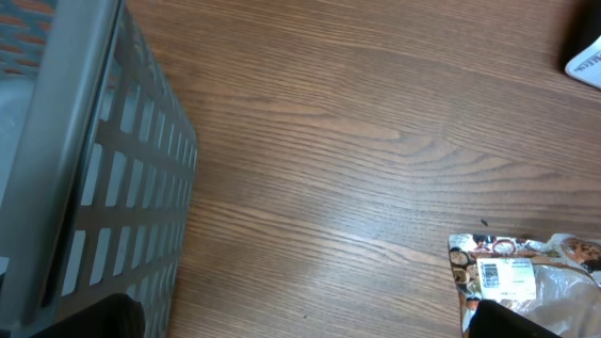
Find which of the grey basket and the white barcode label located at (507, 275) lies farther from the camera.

the white barcode label

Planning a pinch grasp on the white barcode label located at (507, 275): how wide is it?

2.3in

